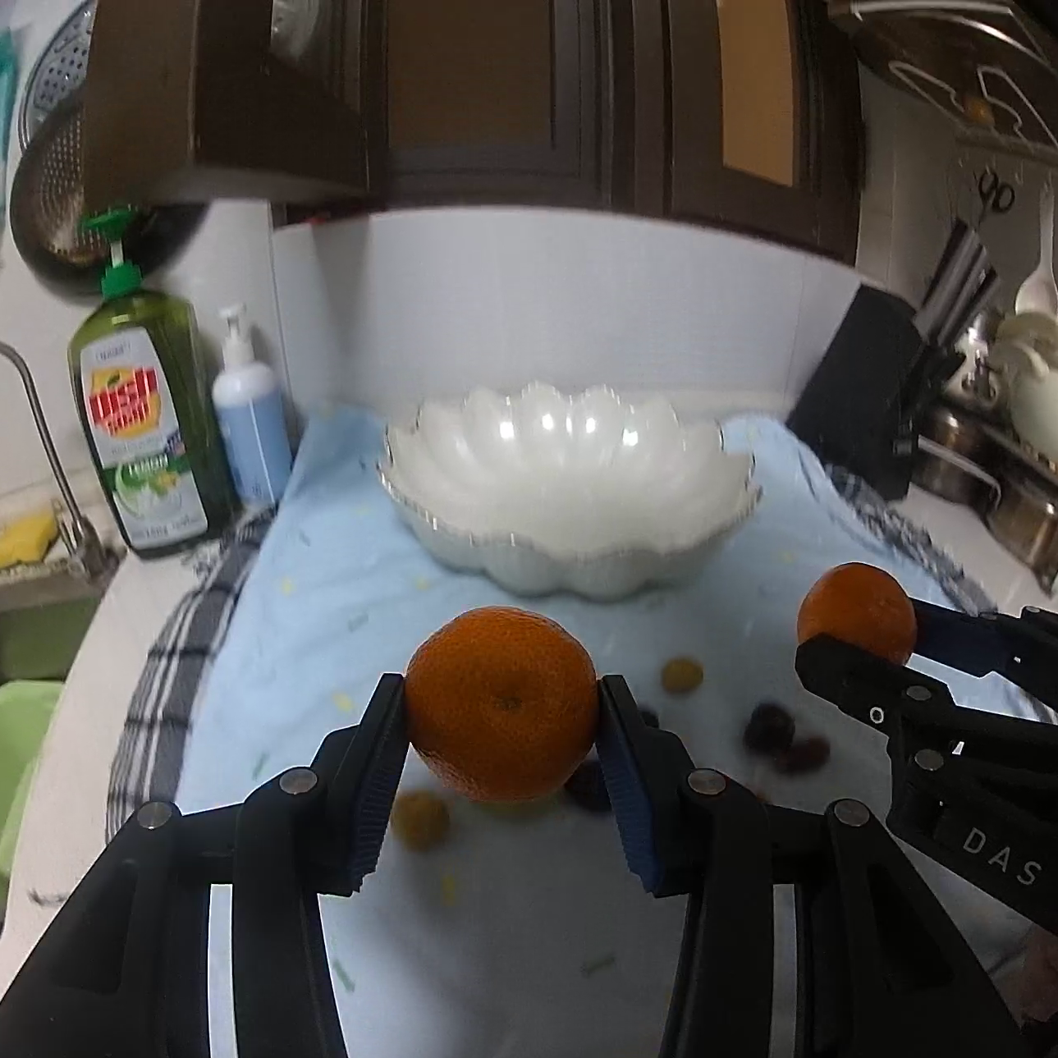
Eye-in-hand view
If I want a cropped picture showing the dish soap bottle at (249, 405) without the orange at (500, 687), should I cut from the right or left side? right
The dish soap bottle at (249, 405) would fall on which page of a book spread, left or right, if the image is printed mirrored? right
